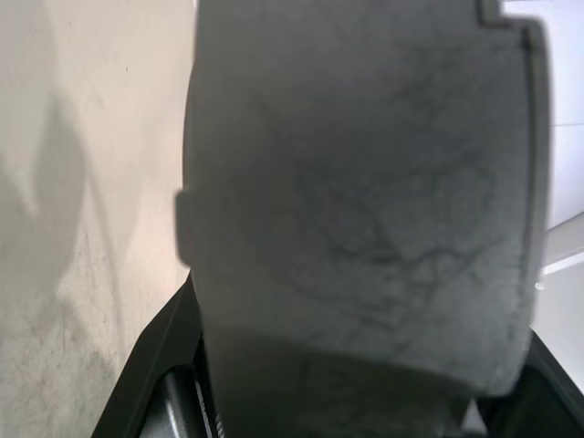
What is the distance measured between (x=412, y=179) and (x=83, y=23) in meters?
0.235

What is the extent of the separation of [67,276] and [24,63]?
0.099 m

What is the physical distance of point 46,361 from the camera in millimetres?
154

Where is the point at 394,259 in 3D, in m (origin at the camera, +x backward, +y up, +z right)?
(-0.064, -0.007, 0.018)

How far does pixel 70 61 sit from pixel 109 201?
81mm

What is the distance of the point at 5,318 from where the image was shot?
134 millimetres

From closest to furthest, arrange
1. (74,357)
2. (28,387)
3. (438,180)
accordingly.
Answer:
(438,180)
(28,387)
(74,357)

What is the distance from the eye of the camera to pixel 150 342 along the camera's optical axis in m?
0.069

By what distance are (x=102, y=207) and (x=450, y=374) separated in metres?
0.212

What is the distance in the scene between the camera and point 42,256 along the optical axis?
15.8cm

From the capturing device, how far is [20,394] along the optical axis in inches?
5.44

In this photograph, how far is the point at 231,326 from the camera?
0.209 feet

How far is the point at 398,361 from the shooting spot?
0.062 m

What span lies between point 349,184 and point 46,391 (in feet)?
0.548

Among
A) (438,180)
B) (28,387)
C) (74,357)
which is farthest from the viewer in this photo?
(74,357)

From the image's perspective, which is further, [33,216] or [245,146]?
[33,216]

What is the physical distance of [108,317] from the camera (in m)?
0.210

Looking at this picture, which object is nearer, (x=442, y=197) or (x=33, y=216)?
(x=442, y=197)

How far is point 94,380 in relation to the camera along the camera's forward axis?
0.189 m

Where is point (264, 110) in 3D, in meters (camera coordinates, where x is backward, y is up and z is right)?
(-0.060, 0.018, -0.005)

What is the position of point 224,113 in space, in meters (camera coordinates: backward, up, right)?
(-0.060, 0.018, -0.011)

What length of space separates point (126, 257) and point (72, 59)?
12.2 cm

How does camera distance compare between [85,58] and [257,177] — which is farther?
[85,58]
